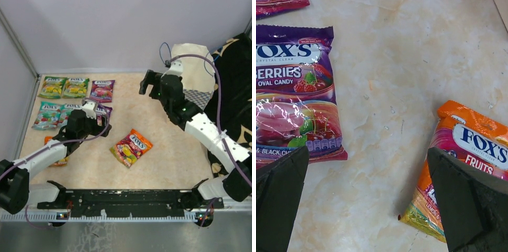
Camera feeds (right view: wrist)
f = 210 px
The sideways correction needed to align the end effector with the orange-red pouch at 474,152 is 13 centimetres right.
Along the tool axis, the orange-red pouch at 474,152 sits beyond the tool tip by 6 centimetres.
